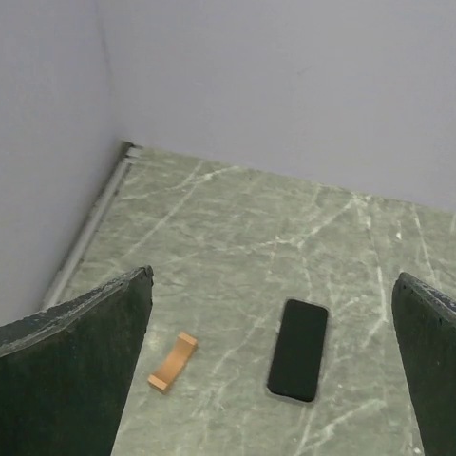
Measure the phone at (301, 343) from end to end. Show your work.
True size ~ 13.9 cm
Edge pixels: (289, 397), (310, 304)
Apparent size = sqrt((310 - 289)**2 + (397 - 304)**2) = 95 px
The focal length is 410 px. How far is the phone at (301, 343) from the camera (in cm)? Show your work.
Distance = focal length * true size / apparent size = 410 * 13.9 / 95 = 60.0 cm
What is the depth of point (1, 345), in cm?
7.9
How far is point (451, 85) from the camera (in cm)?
61.8
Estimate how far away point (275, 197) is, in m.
0.759
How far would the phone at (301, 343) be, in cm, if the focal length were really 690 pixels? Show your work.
Distance = focal length * true size / apparent size = 690 * 13.9 / 95 = 101.0 cm
